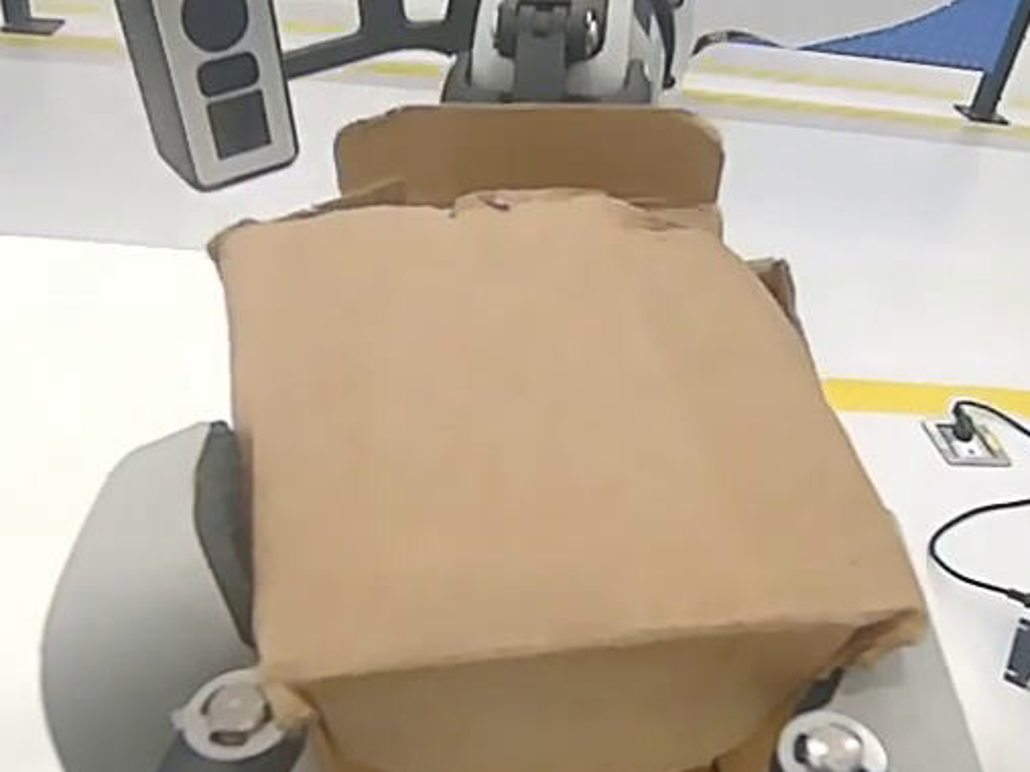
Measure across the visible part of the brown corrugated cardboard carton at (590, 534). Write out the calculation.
Real span ≈ 6.3 cm
Edges: (254, 569), (881, 504)
Span in the image = √((881 - 254)² + (569 - 504)²) = 630 px
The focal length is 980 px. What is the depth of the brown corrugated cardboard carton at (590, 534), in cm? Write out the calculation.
Depth = focal length × real span / span in the image = 980 × 6.3 / 630 = 9.8 cm
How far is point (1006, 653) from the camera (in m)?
1.268
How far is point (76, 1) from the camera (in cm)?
264.5
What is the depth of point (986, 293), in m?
2.116
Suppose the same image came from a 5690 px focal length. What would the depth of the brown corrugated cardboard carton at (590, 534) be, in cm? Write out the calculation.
Depth = focal length × real span / span in the image = 5690 × 6.3 / 630 = 56.9 cm
